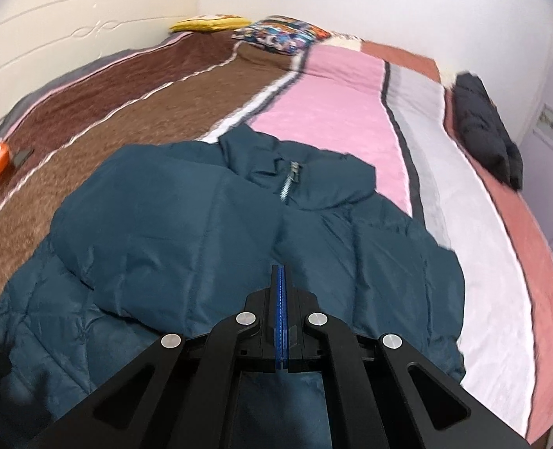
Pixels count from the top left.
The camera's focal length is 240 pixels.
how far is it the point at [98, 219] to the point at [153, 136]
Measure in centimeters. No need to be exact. 25
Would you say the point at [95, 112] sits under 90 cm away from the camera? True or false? True.
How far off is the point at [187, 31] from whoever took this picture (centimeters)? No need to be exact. 86
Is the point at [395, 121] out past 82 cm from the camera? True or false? False.
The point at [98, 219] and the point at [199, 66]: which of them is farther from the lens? point at [199, 66]
